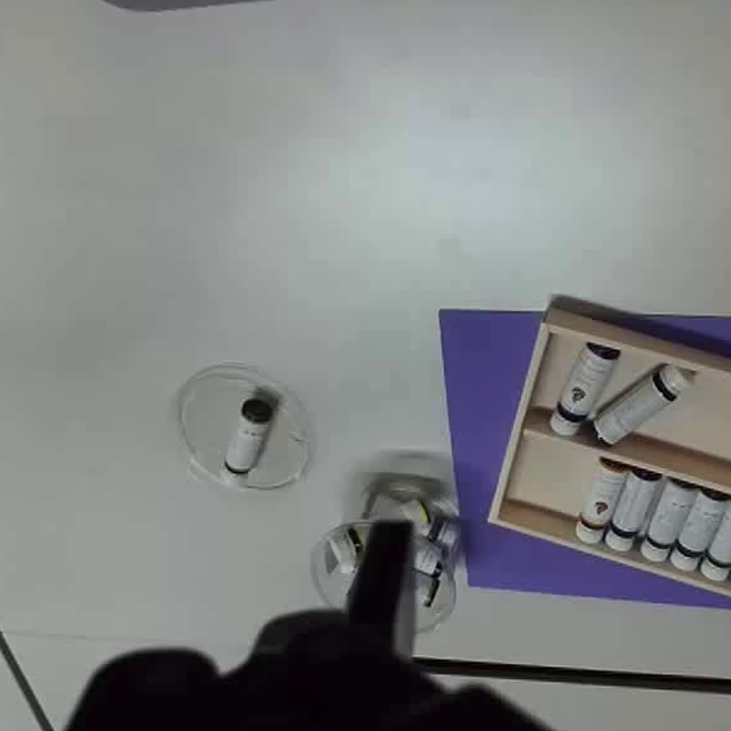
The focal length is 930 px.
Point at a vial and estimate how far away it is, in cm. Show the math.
Position in the image: (650, 396)
Edges: (597, 435), (682, 371)
Apparent span = √((682 - 597)² + (435 - 371)²) = 106 px
Real span ≈ 7.6 cm
Distance from the camera = focal length · real span / apparent span = 930 · 7.6 / 106 = 66.7 cm
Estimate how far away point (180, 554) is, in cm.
85.0
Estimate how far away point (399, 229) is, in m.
0.634
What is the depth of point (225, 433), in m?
0.762
